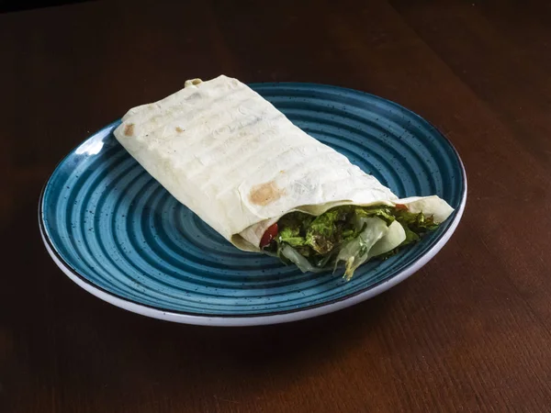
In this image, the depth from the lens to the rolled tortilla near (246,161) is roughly 23 inches.
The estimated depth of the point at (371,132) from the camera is 26 inches.
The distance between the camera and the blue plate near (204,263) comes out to 22 inches.
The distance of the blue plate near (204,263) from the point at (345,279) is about 4 inches.
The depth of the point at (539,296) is 21 inches.
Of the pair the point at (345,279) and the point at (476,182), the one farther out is the point at (476,182).
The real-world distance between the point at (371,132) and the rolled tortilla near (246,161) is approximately 4 inches.
